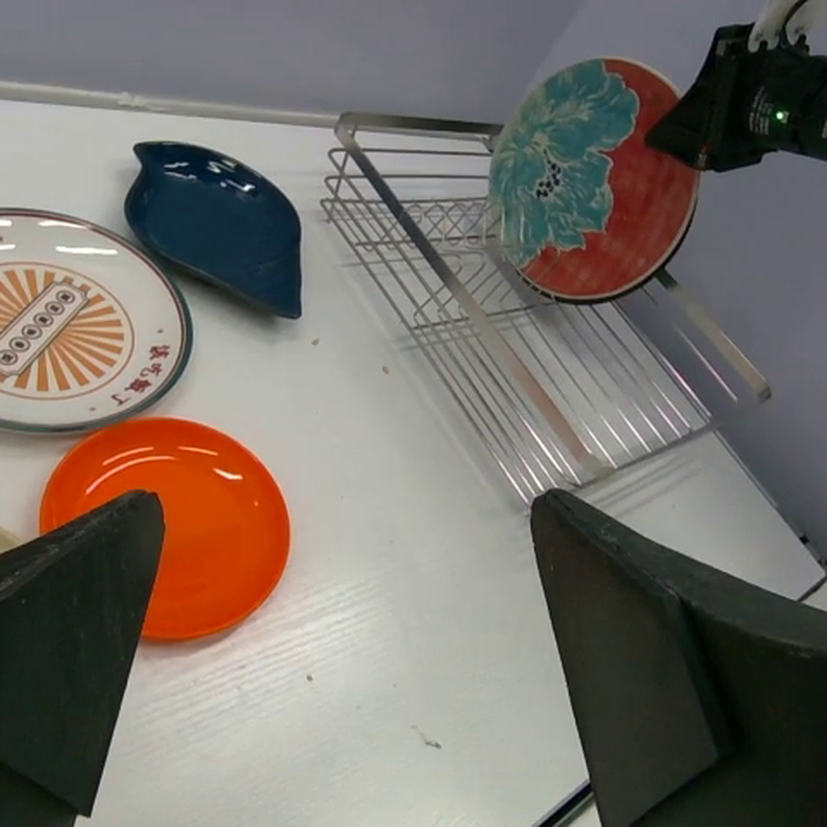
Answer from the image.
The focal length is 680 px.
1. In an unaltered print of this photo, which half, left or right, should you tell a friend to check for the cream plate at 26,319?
Left
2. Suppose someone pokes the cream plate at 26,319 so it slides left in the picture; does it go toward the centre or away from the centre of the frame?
Away from the centre
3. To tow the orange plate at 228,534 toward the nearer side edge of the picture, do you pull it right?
No
